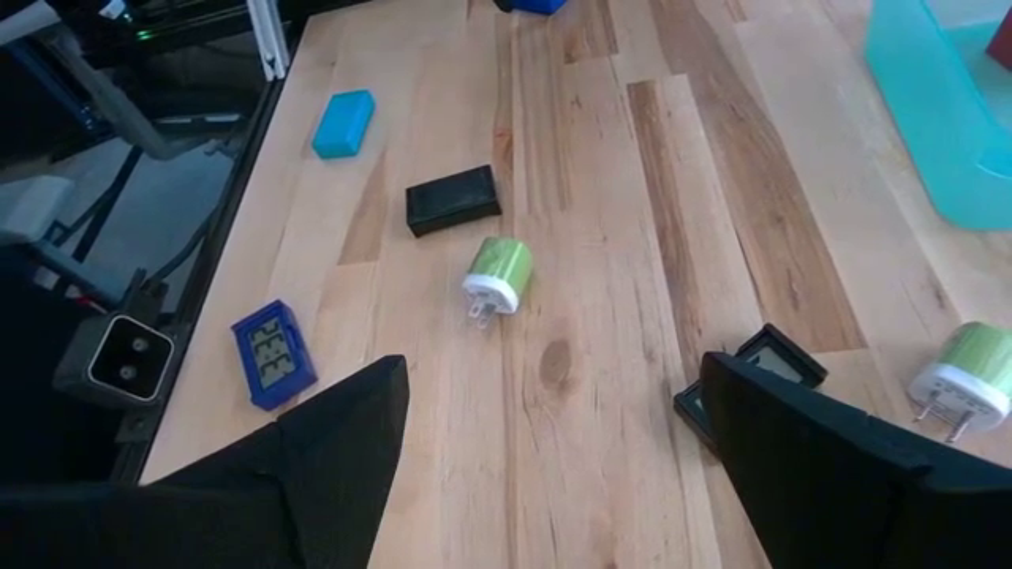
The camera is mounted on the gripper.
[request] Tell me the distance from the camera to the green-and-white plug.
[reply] Around 11.2 inches.
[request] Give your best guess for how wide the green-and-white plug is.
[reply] Around 1.3 inches.
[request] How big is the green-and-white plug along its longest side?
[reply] Around 2.0 inches.
